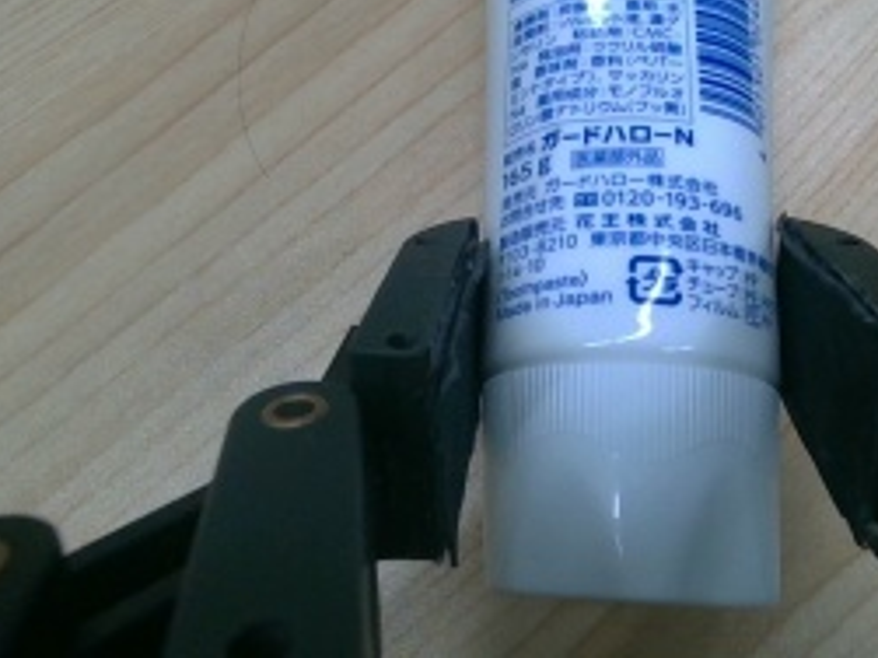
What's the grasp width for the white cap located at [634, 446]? About 3.1 cm
